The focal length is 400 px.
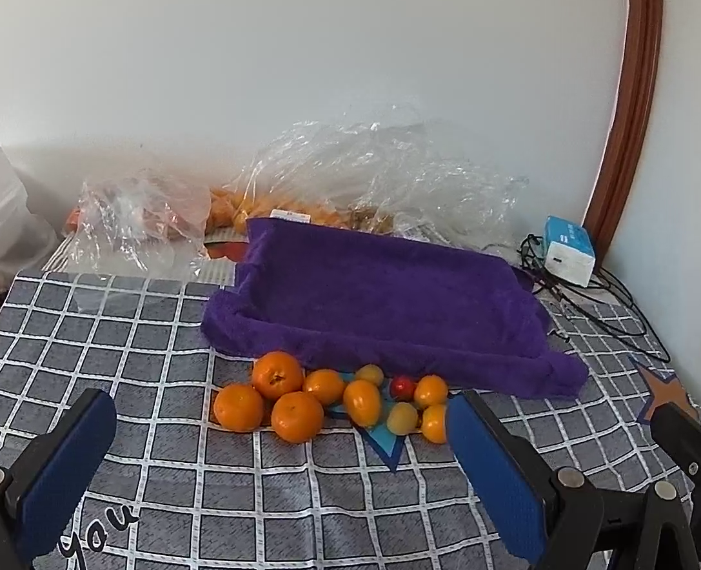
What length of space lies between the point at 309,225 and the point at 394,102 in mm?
249

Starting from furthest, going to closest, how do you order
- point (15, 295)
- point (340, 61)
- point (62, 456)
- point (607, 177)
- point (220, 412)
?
point (607, 177) > point (340, 61) > point (15, 295) > point (220, 412) > point (62, 456)

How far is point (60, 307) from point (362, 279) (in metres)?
0.353

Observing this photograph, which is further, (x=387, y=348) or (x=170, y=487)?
(x=387, y=348)

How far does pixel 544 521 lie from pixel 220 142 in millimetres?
614

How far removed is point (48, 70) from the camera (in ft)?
1.410

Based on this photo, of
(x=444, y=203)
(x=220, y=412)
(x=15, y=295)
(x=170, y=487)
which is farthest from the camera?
(x=444, y=203)

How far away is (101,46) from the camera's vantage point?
436mm

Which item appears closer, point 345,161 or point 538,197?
point 345,161

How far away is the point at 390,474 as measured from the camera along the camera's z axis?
0.277 meters

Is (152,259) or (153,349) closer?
(153,349)

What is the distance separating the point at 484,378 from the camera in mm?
368

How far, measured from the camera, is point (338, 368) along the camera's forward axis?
1.172ft

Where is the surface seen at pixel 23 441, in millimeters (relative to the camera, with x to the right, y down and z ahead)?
(-244, 125, 210)

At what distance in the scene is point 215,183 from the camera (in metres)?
0.591

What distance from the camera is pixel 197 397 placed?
296 mm

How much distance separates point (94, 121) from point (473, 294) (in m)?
0.626

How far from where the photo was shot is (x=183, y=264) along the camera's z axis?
41.4cm

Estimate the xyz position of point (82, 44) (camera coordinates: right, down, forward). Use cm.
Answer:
(-39.6, -37.9, 42.6)

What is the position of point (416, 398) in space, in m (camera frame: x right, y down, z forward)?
(0.059, 0.098, 0.335)

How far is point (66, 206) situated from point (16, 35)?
335 mm

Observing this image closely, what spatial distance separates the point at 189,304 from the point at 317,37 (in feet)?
1.382

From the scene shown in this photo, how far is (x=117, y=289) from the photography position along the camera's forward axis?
14.60 inches
